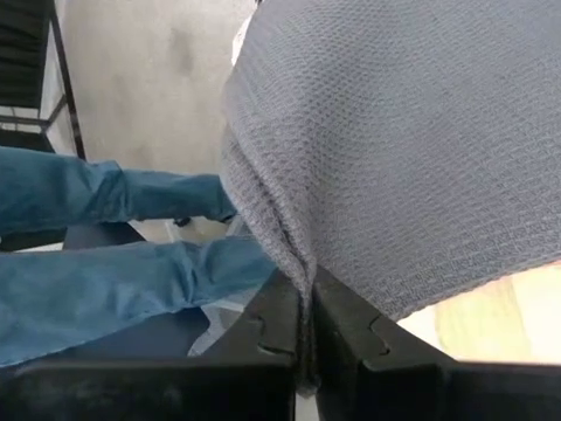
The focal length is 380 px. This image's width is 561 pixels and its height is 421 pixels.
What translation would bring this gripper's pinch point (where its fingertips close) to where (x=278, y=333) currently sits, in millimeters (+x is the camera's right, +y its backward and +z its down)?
(-7, 45, 2)

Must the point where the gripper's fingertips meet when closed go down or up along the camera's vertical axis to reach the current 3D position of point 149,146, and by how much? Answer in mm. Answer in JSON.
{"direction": "up", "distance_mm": 294}

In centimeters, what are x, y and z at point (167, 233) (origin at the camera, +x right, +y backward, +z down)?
(-44.4, -147.3, 9.0)

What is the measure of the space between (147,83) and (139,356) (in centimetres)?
111.6

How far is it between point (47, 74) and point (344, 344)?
2.561 metres

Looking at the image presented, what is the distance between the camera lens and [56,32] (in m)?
1.998

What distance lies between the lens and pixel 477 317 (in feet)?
0.720

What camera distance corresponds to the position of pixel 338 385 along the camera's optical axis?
0.071 m

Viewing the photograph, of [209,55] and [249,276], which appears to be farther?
[209,55]

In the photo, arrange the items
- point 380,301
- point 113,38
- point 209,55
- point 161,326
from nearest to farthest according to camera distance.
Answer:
1. point 380,301
2. point 161,326
3. point 209,55
4. point 113,38

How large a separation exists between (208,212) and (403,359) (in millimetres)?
1166

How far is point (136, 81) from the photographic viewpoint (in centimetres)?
163.1

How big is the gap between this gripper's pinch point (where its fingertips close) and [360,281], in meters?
0.023

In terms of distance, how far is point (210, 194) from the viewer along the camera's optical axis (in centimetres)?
117.3

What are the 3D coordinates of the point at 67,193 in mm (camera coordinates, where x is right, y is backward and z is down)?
(-463, -801, -37)

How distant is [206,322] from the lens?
953 mm

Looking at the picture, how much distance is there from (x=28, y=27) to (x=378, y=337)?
2.510 metres

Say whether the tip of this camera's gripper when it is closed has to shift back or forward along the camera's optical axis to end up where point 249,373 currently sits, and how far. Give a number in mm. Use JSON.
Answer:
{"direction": "back", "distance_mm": 75}

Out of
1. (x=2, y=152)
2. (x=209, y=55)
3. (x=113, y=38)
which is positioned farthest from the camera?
(x=113, y=38)

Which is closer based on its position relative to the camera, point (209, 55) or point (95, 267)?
point (95, 267)

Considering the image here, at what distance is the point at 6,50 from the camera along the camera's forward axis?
190.3 cm

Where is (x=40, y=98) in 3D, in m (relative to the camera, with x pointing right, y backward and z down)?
(-1.396, -2.140, -0.649)

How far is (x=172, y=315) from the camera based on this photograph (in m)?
0.933

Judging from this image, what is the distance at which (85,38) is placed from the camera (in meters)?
1.831

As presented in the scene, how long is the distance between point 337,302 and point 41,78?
8.402 ft

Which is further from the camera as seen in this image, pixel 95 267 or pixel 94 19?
pixel 94 19
